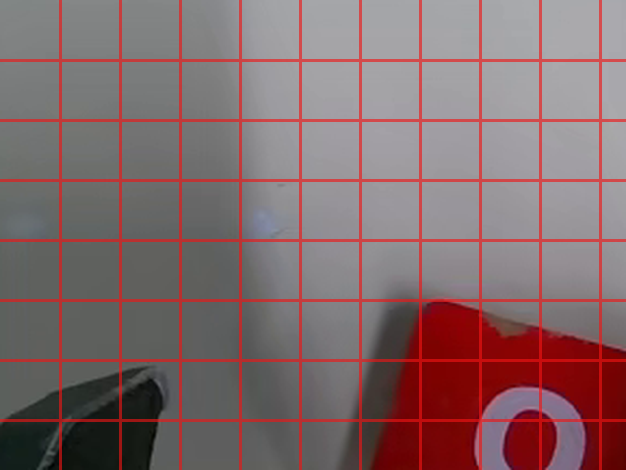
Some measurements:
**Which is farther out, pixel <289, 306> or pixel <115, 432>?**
Pixel <289, 306>.

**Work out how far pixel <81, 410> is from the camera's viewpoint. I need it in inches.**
3.1 inches.

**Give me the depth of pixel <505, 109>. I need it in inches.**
5.2 inches.

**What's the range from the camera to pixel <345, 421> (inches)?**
4.5 inches.

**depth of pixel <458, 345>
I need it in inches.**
4.4 inches.

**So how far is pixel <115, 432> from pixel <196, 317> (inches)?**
1.4 inches.

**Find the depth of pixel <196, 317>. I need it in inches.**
4.8 inches.

